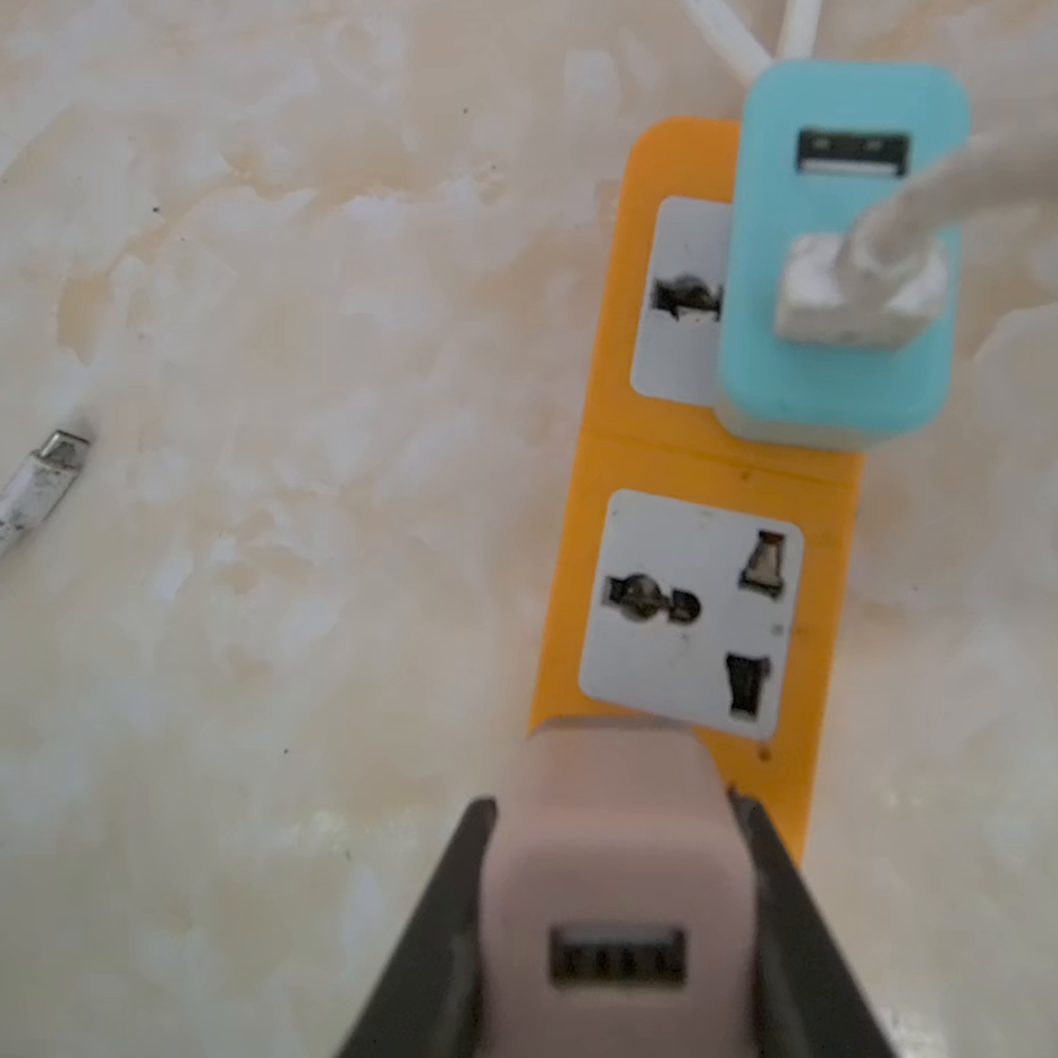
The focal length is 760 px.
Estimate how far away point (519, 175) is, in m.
0.17
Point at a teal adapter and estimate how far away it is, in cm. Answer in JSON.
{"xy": [844, 125], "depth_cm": 9.8}
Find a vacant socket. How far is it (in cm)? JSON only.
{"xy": [761, 578], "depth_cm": 12.1}
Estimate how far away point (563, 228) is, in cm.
17.2
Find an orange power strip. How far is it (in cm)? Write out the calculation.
Pixel: (654, 446)
Opposite edges: (574, 461), (857, 505)
Size in pixels = √((857 − 574)² + (505 − 461)²) = 286 px
True size ≈ 4.6 cm
Distance from the camera = focal length × true size / size in pixels = 760 × 4.6 / 286 = 12.2 cm
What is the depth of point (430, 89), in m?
0.18
